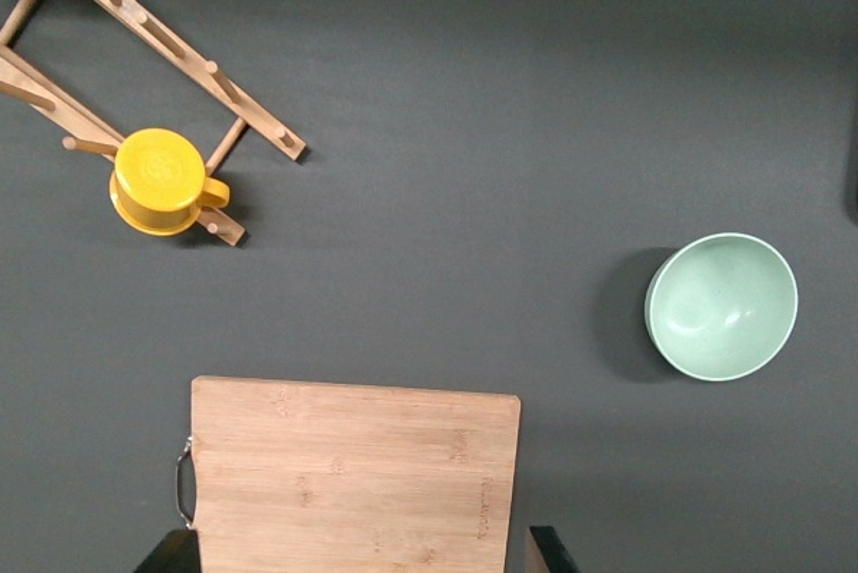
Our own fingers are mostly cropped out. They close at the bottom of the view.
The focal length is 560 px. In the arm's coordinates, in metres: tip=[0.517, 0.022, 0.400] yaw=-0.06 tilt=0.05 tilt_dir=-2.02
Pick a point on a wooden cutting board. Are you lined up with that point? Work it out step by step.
Wooden cutting board: at (346, 494)
Going straight down, the gripper lands at: (398, 361)
Offset right in the picture ~ -0.055 m
Offset up in the picture ~ -0.137 m
Picture right, in the arm's axes = (cos(yaw), sin(yaw)) = (cos(-0.06), sin(-0.06)) = (0.998, -0.060)
Picture up, in the arm's axes = (-sin(yaw), cos(yaw)) = (0.060, 0.998)
Move = offset right * picture right + offset up * picture up = -0.055 * (0.998, -0.060) + (-0.137) * (0.060, 0.998) = (-0.063, -0.133) m
New position = tip + move = (0.517, 0.022) + (-0.063, -0.133) = (0.454, -0.111) m
Length of the move = sqrt((-0.063)**2 + (-0.133)**2) = 0.147 m
Lined up (within 0.02 m)? 0.147 >= 0.02, so no
